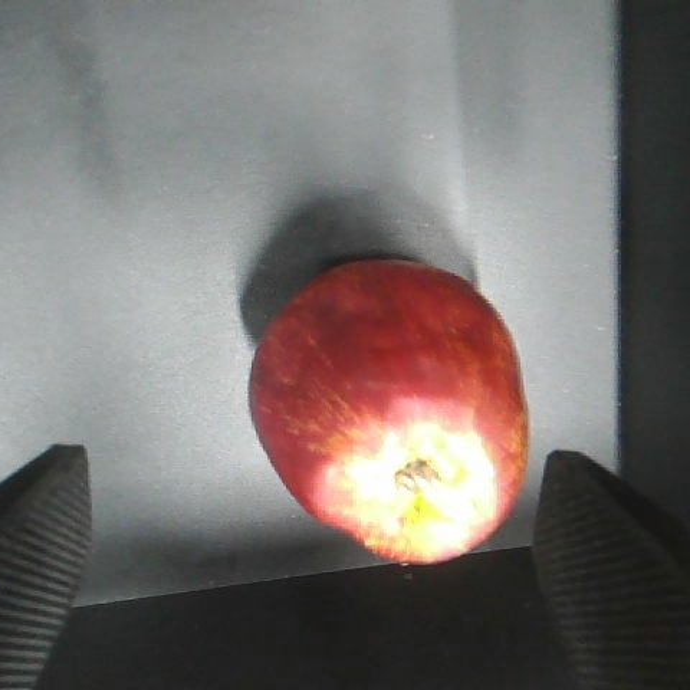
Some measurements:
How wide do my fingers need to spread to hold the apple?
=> 0.068 metres
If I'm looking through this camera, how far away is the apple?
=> 0.160 metres
